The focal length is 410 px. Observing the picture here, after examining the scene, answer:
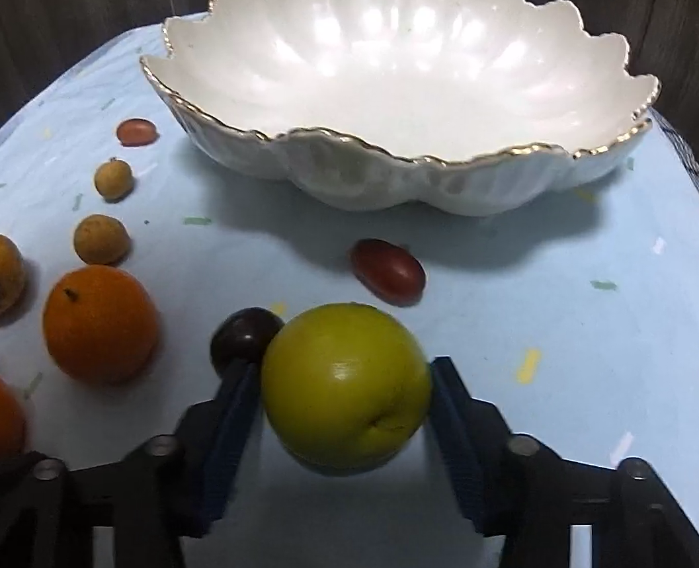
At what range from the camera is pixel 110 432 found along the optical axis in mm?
125

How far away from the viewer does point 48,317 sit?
118mm

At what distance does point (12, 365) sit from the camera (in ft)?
0.452

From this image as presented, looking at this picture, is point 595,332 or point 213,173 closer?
point 595,332

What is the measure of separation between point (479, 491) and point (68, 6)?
0.651 m

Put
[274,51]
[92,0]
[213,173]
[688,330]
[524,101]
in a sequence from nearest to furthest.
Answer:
[688,330] < [213,173] < [524,101] < [274,51] < [92,0]

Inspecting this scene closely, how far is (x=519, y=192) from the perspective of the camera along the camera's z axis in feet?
0.410

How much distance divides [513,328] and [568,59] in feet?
0.655

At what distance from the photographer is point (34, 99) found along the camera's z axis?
0.920 feet

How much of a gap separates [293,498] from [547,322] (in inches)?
4.45

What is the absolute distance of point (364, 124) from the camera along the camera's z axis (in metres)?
0.219

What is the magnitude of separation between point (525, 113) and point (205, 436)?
0.246m

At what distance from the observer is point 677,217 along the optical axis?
6.85 inches

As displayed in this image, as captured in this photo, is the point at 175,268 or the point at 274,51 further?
the point at 274,51

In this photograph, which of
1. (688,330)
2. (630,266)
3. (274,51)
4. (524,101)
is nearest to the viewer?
(688,330)

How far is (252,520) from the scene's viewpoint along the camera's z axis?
4.32 inches

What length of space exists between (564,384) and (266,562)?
117 millimetres

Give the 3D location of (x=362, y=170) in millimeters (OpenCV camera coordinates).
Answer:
(4, -35, 121)

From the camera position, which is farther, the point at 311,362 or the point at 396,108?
the point at 396,108

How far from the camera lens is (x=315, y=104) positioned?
236mm

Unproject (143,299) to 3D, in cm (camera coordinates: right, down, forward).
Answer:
(-7.6, 0.6, 13.7)

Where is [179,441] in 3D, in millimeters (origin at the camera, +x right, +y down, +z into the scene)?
(-36, 34, 78)

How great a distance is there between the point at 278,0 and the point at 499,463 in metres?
0.322
